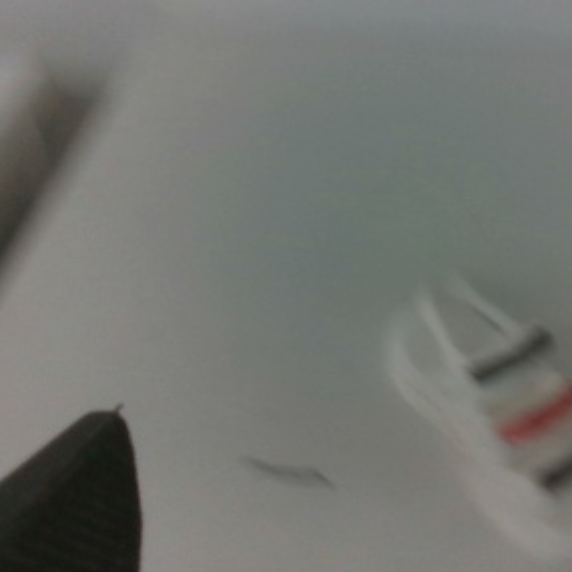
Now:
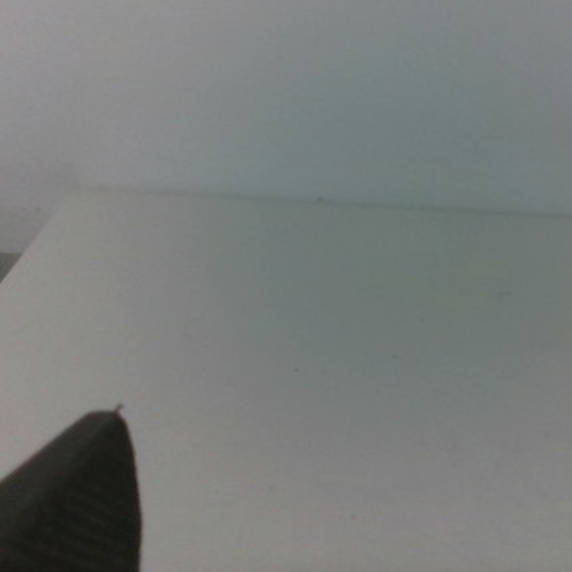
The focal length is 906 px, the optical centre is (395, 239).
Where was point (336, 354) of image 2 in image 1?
[403, 201]
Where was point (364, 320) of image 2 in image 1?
[434, 158]
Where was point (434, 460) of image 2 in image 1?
[495, 334]
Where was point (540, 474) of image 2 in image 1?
out of view
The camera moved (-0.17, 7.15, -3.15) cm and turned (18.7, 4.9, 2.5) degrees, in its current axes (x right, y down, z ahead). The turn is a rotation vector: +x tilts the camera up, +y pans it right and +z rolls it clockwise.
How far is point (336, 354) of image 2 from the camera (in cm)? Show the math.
Same point in image 1: (403, 201)
Lens distortion: small
Corrected for the turn = (403, 201) rotated by (-18.7, -4.9, -2.5) degrees = (328, 506)
Parallax in y = 506 − 354 = 152 px
Pixels from centre = 506 − 239 = 267 px
Depth = (focal length × move down − pixels from centre × move ahead) / parallax = (906 × 7.15 − 267 × (-3.15)) / 152 = (6477.9 − (-841.05)) / 152 = 7318.95 / 152 = 48.2 cm
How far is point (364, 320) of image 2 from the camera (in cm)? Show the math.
Same point in image 1: (434, 158)
Lens distortion: small
Corrected for the turn = (434, 158) rotated by (-18.7, -4.9, -2.5) degrees = (359, 458)
Parallax in y = 458 − 320 = 138 px
Pixels from centre = 458 − 239 = 219 px
Depth = (focal length × move down − pixels from centre × move ahead) / parallax = (906 × 7.15 − 219 × (-3.15)) / 138 = (6477.9 − (-689.85)) / 138 = 7167.75 / 138 = 51.9 cm
